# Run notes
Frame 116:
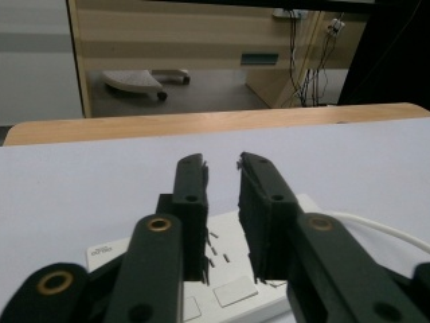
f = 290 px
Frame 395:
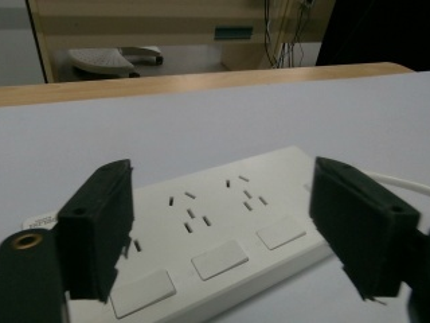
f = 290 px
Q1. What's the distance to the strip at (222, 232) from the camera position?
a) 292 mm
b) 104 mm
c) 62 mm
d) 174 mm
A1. d

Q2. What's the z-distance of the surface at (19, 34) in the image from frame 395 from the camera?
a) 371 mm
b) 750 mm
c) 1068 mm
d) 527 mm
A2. c

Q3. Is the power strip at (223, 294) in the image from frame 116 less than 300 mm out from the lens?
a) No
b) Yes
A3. b

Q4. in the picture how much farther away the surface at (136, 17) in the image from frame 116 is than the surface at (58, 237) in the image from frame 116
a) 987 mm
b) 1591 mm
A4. a

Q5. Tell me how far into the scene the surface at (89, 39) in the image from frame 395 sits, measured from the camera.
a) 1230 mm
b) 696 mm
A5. a

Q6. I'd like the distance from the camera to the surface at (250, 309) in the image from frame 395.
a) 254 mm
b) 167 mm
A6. b

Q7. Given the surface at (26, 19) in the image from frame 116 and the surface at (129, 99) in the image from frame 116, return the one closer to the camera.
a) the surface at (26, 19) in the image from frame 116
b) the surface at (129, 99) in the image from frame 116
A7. a

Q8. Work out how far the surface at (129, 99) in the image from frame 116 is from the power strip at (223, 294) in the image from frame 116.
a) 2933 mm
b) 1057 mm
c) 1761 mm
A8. c

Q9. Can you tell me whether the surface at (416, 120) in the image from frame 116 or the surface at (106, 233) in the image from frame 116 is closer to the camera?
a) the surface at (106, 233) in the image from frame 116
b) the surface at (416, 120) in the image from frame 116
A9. a

